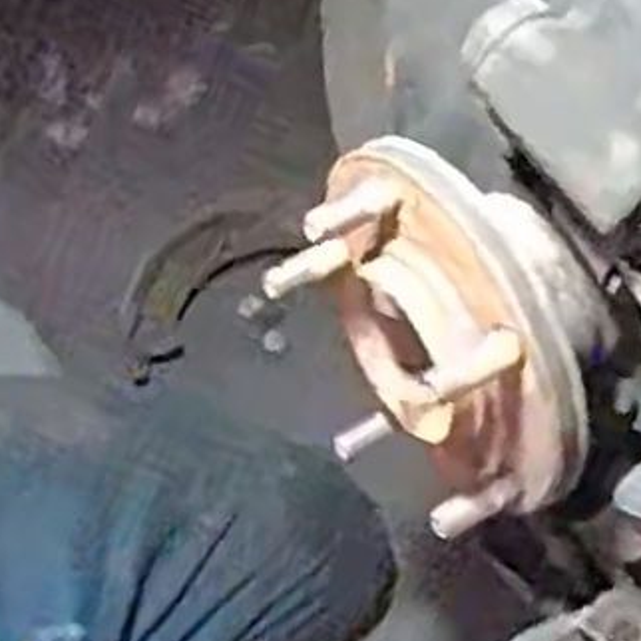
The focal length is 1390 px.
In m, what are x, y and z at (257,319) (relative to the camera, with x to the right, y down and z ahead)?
(-0.046, -0.001, 1.017)

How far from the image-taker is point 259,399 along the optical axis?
3.265 feet

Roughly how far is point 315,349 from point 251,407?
6.2cm

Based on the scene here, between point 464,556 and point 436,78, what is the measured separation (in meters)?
0.449

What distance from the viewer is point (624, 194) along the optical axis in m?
0.382

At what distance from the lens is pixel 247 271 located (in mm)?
1031

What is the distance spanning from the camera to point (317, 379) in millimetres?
999

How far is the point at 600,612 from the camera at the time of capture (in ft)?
1.539

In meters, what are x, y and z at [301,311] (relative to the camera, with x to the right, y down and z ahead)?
(-0.014, -0.006, 1.012)

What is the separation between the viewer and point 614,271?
0.419 metres

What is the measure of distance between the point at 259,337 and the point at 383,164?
0.577 m

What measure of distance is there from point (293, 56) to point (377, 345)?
0.721m

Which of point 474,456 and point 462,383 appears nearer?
point 462,383

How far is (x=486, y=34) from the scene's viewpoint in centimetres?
40.6

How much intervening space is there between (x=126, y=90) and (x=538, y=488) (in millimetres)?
795

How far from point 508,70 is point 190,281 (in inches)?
25.84

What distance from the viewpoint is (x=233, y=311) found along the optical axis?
101.9cm

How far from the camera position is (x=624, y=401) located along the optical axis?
0.495 m

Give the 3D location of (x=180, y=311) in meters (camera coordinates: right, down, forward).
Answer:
(-0.103, -0.006, 1.024)
